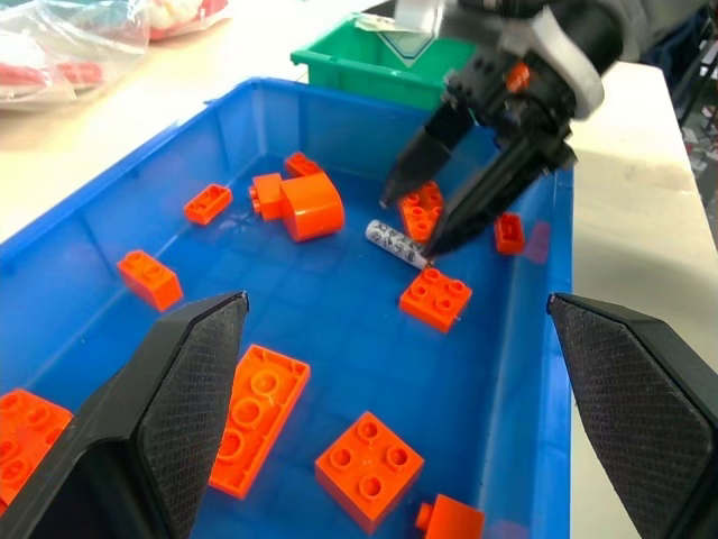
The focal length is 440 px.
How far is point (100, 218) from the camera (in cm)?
22.2
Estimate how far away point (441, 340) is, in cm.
23.1
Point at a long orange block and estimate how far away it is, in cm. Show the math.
Pixel: (447, 519)
Edge pixels: (417, 516), (484, 516)
Size in pixels = 484 − 417 = 67 px
Actual size ≈ 2.4 cm
Depth = focal length × actual size ÷ size in pixels = 440 × 2.4 ÷ 67 = 15.8 cm
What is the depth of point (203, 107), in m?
0.28
